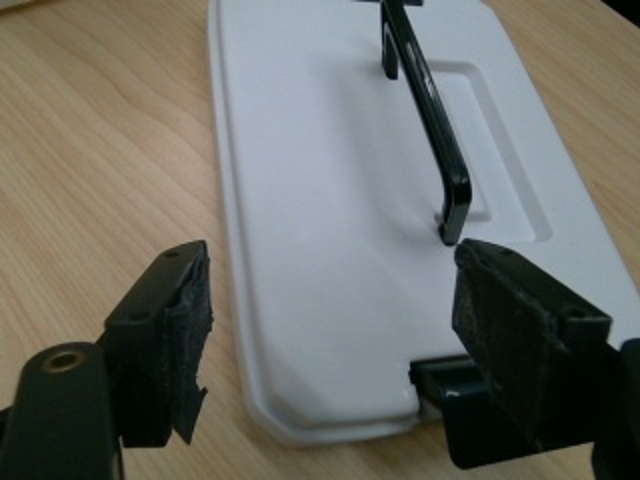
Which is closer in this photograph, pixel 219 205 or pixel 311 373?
pixel 311 373

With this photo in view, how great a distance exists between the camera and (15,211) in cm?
17.0

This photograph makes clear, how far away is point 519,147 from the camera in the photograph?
22.3 centimetres

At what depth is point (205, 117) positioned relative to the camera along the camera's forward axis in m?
0.216

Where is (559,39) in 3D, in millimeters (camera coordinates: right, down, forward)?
(177, -149, 331)

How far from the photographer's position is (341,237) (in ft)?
0.565

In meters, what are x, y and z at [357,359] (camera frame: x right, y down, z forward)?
(0.013, 0.041, 0.152)

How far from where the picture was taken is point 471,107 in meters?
0.236

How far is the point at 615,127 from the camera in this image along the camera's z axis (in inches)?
11.75

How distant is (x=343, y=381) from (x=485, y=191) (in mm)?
119

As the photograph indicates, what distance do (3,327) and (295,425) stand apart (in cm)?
11.2

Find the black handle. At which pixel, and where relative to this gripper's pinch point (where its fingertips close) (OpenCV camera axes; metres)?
(427, 121), offset (0.037, -0.051, 0.052)

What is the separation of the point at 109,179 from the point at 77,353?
14.2cm

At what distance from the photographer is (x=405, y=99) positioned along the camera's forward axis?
0.219 m

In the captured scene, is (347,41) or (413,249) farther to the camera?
(347,41)

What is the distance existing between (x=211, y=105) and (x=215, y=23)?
1.66 inches

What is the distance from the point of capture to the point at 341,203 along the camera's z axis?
0.590 feet
